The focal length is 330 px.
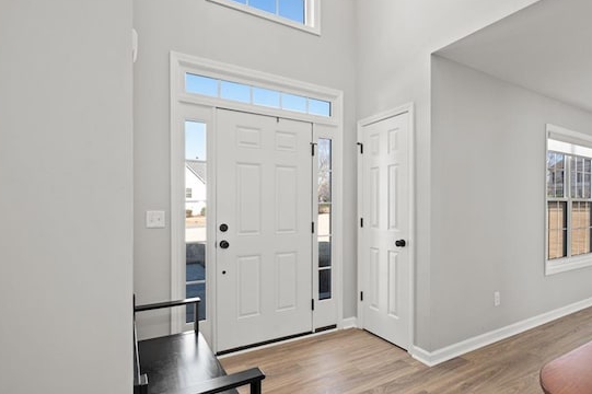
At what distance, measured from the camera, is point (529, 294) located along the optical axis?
322cm

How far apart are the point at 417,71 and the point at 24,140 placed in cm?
273

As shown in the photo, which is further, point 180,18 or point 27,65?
point 180,18

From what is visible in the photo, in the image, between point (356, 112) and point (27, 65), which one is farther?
point (356, 112)

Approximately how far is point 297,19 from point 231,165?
1635mm

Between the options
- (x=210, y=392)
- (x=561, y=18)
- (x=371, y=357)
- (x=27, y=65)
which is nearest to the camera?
(x=27, y=65)

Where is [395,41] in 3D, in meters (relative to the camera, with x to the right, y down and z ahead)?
(0.91, -1.41, 3.00)

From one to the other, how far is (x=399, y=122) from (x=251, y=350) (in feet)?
7.85

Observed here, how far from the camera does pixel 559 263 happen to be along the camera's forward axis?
366 cm

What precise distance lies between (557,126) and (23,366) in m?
4.73

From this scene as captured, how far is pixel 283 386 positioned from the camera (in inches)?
89.7

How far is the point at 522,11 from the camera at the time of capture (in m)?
2.01

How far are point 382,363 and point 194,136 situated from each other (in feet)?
7.83

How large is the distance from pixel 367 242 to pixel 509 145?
5.51ft

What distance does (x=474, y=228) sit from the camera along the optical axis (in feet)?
9.30

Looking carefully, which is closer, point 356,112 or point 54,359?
point 54,359

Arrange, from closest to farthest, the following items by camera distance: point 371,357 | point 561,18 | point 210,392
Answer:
point 210,392 → point 561,18 → point 371,357

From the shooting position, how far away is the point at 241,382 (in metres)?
1.12

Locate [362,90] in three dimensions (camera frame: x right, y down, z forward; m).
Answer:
(0.69, -1.09, 3.38)

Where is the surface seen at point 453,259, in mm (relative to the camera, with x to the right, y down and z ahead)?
(1333, 531, 2693)

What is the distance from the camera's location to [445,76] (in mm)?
2687

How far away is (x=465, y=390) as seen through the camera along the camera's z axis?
2149 mm

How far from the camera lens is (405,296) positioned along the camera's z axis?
2784 mm
